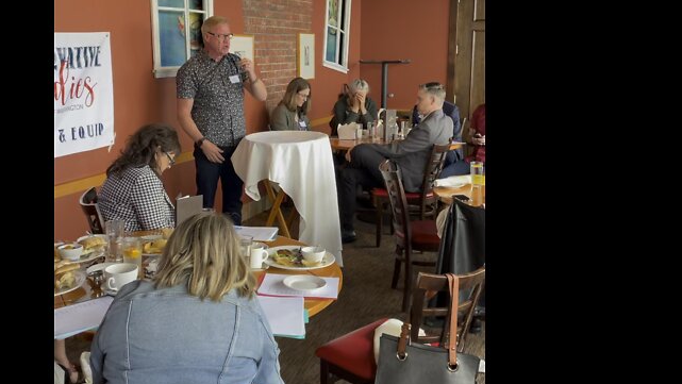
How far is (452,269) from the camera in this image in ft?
10.3

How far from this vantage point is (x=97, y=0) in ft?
13.5

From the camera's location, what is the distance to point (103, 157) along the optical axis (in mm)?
4404

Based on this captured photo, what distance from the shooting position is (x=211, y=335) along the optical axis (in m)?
1.77

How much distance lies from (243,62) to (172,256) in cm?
320

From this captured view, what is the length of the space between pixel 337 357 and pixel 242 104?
104 inches

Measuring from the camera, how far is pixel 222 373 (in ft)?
5.83

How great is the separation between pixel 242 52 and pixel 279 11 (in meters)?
0.93

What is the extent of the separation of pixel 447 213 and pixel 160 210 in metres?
1.25

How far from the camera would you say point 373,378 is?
2.56 metres

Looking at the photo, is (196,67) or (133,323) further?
(196,67)

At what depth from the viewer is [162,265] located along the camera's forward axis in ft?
6.25

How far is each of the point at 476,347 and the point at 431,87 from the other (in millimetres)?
1881

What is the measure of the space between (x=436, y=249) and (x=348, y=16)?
4631mm

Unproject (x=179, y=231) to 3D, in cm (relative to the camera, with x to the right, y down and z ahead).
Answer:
(-44, 11, 198)

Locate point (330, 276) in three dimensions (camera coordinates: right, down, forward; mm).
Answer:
(-39, 297, 2612)

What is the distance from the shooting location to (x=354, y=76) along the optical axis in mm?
8890

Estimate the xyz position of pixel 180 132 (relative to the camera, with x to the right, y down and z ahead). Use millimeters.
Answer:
(-1131, -419, 5072)

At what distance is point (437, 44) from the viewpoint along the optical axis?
8.69 metres
